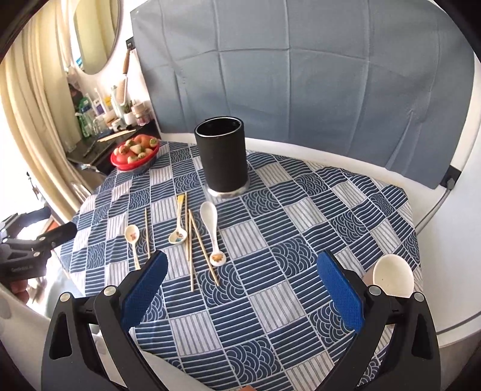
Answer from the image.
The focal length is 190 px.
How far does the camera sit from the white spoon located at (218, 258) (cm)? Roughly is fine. About 33 centimeters.
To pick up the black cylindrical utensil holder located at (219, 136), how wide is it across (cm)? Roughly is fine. That'd be about 10 centimeters.
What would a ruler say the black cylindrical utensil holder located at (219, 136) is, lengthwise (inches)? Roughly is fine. Best guess, 8 inches.
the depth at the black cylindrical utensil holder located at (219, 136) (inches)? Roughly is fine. Its depth is about 13 inches.
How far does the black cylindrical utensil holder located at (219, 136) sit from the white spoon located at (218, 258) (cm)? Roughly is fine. Estimated: 23 centimeters.
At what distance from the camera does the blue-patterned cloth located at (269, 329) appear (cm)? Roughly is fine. Roughly 24 centimeters.
